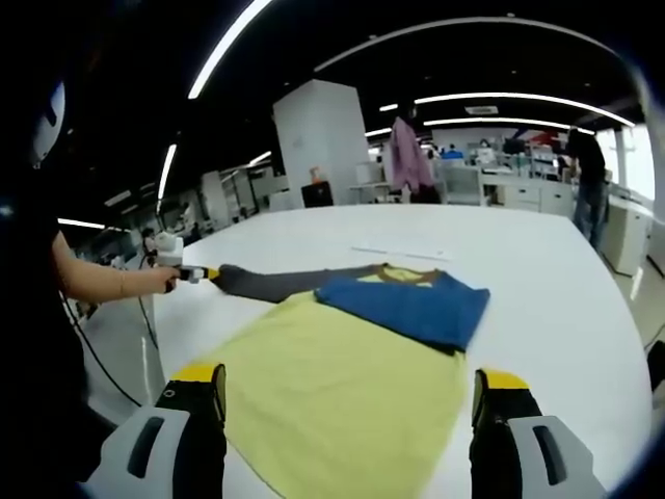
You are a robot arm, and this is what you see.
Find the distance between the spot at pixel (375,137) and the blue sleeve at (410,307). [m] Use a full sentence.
From the spot at pixel (375,137) to the blue sleeve at (410,307) it is 5.80 meters.
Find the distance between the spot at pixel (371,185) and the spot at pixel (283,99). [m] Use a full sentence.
From the spot at pixel (371,185) to the spot at pixel (283,99) it is 2.27 meters.
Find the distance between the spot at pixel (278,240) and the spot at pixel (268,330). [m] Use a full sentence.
From the spot at pixel (278,240) to the spot at pixel (268,330) it is 0.60 meters.
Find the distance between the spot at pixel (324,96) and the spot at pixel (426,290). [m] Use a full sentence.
From the spot at pixel (324,96) to the spot at pixel (426,290) it is 3.45 meters.
